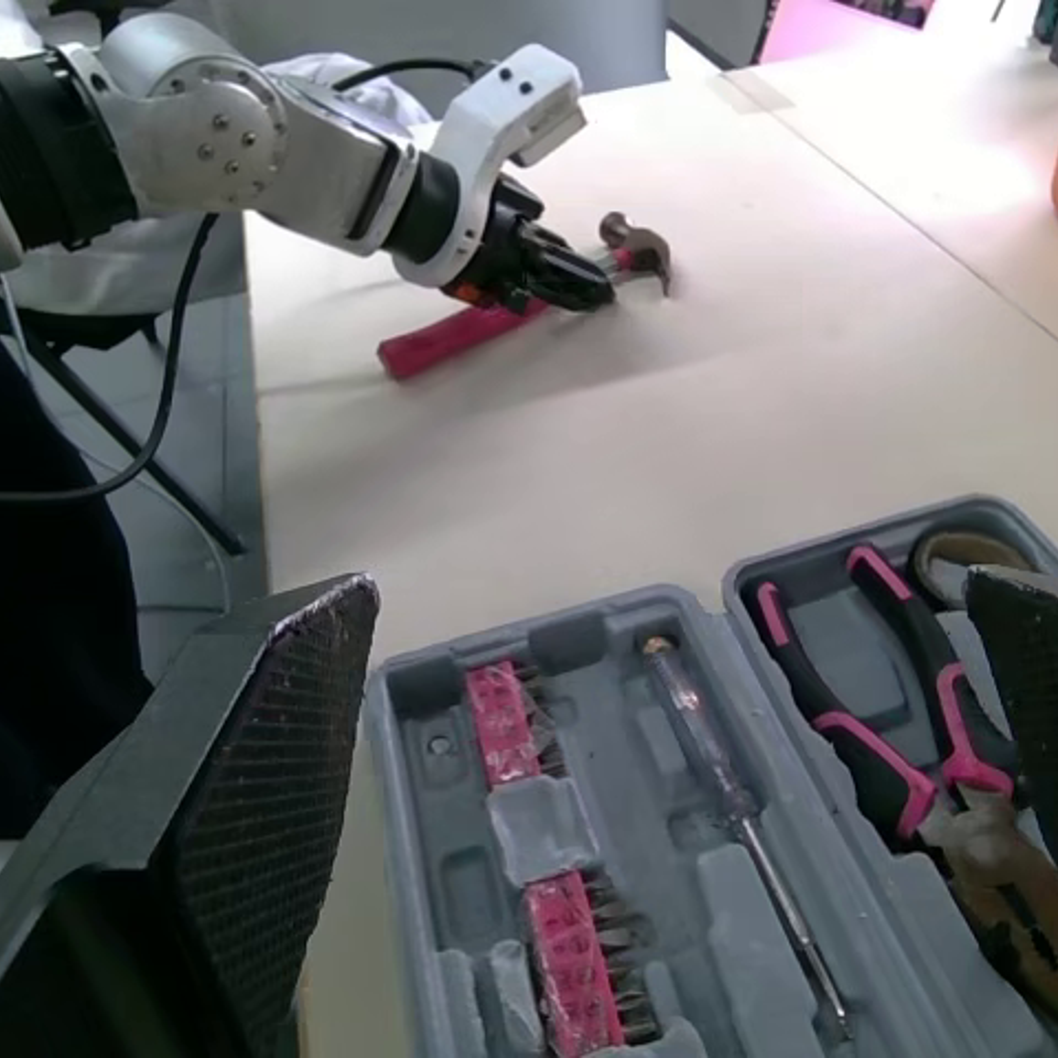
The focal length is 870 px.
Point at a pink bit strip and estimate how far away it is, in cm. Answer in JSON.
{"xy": [578, 997], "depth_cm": 21.7}
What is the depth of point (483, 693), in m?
0.28
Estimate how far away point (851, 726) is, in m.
0.26
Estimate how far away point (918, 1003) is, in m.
0.21
